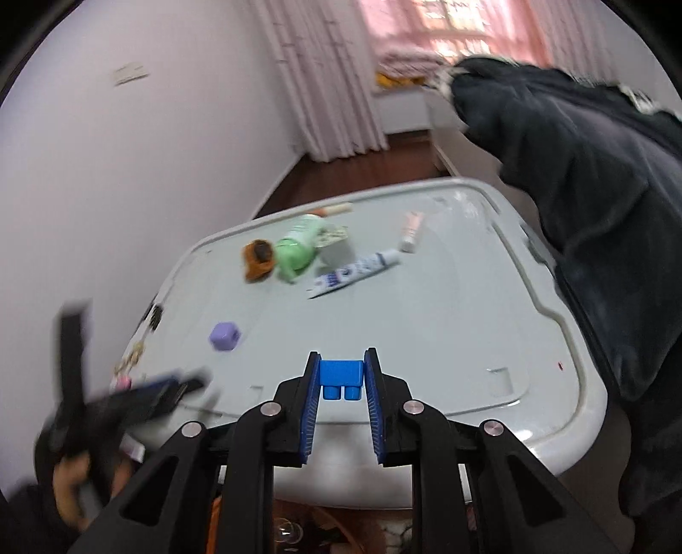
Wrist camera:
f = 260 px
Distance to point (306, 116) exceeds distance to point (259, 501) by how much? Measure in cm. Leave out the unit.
151.3
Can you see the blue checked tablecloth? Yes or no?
No.
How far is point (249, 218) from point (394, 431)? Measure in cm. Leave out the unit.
130.2
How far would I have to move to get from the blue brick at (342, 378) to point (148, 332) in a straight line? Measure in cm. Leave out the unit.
42.9
